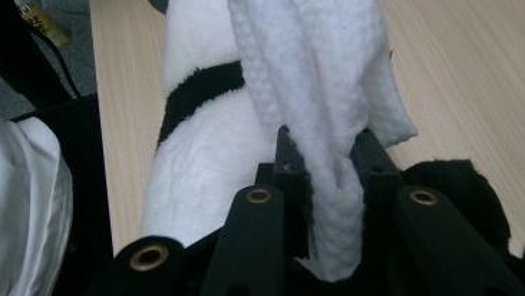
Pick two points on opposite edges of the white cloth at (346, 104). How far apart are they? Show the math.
Actual size ≈ 5.0 cm
Endpoints: (265, 128), (396, 91)
Apparent size = √((396 - 265)² + (128 - 91)²) = 136 px
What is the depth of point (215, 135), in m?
0.110
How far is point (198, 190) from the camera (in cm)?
9.7
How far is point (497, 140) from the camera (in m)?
0.256
